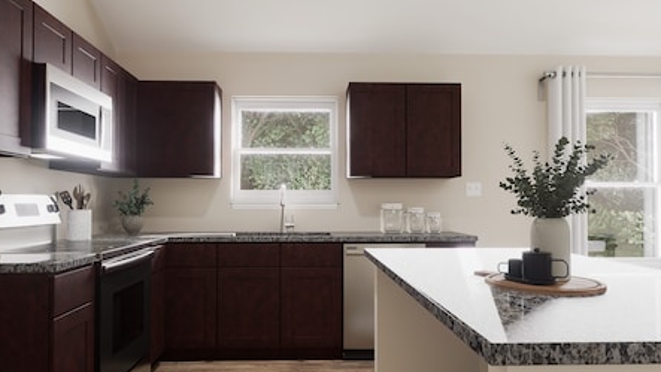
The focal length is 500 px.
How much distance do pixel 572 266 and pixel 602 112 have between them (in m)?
3.22

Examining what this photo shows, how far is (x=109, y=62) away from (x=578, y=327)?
335 cm

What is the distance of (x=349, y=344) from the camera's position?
3.70m

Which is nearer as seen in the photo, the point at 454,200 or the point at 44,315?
the point at 44,315

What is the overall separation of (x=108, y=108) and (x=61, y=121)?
0.71 m

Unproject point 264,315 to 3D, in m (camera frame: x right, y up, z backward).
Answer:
(-0.49, -0.97, -3.70)

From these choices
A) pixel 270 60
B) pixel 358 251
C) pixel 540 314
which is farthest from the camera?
pixel 270 60

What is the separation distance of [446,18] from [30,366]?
3775mm

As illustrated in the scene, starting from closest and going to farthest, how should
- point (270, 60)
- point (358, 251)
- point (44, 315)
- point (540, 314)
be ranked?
1. point (540, 314)
2. point (44, 315)
3. point (358, 251)
4. point (270, 60)

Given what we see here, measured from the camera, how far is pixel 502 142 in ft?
14.8

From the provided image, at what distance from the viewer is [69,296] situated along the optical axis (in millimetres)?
2133

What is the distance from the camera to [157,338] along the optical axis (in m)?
3.40

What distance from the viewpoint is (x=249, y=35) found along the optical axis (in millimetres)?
4228

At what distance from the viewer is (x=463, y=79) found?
451cm

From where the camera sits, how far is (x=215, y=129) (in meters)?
4.07

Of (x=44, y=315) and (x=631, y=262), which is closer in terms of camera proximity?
(x=44, y=315)

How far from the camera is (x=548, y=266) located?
155 cm

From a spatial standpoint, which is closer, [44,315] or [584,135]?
[44,315]

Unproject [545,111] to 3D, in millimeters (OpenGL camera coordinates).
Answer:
(1928, 669, -4538)

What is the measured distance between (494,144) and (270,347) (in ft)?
8.55

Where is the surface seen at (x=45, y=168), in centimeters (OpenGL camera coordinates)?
(-179, 11, -310)

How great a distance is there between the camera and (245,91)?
14.4 feet

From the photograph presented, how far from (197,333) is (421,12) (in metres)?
3.09
